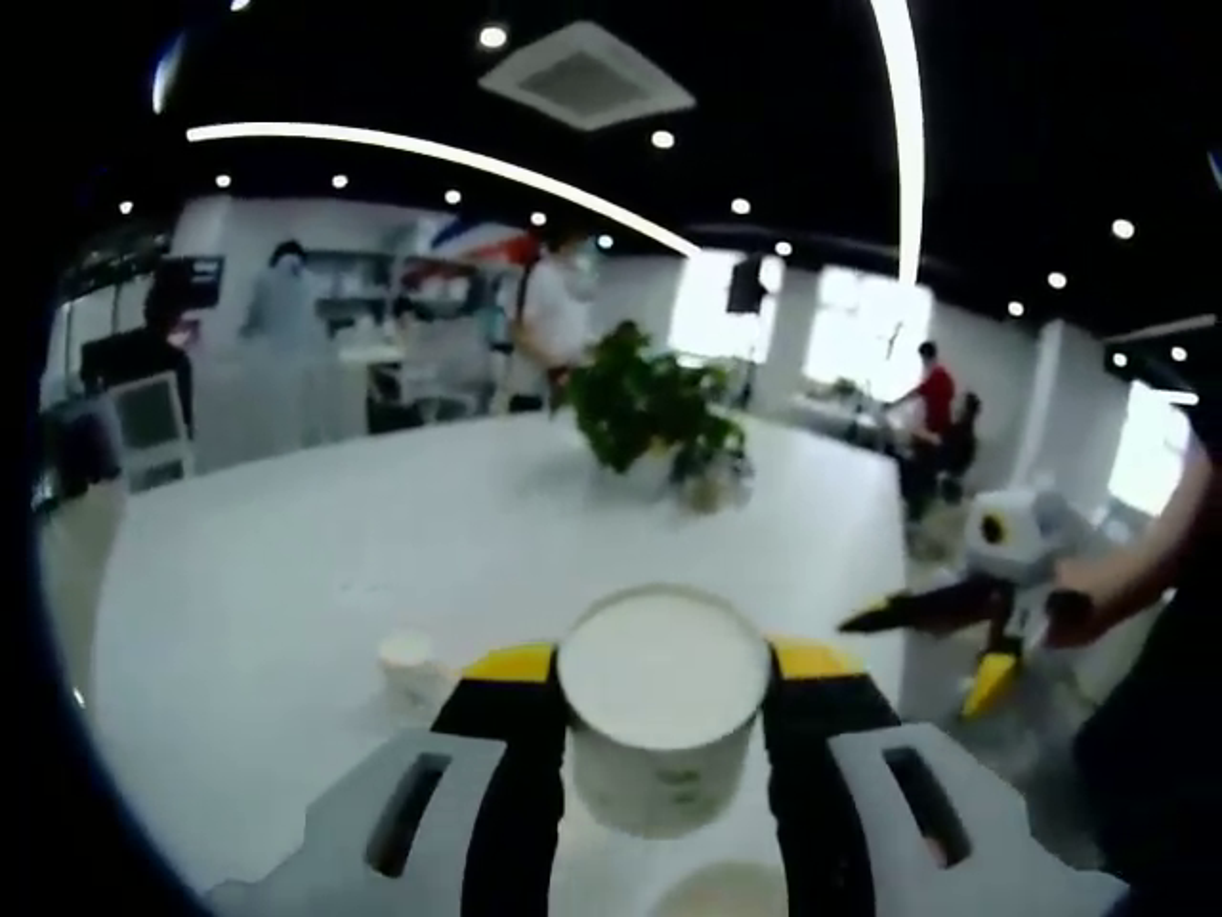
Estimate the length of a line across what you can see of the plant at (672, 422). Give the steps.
Actual span ≈ 38.0 cm
Opposite edges: (573, 370), (740, 458)
Apparent span = √((740 − 573)² + (458 − 370)²) = 189 px
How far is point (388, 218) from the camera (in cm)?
333.9
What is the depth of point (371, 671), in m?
0.290
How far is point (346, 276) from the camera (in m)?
3.177
